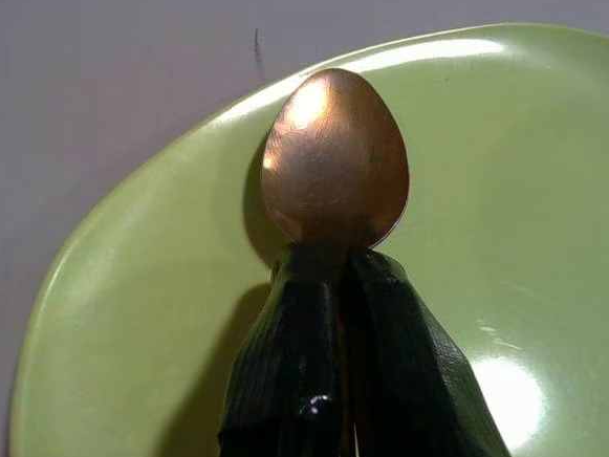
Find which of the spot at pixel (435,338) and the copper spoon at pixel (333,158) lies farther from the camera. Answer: the copper spoon at pixel (333,158)
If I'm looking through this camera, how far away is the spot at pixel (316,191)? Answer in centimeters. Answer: 11.2 cm
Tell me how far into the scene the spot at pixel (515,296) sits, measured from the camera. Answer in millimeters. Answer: 120 mm
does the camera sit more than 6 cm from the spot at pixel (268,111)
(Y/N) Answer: Y
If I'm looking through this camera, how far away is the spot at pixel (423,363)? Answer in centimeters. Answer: 6.2 cm
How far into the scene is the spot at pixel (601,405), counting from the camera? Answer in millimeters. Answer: 107 mm
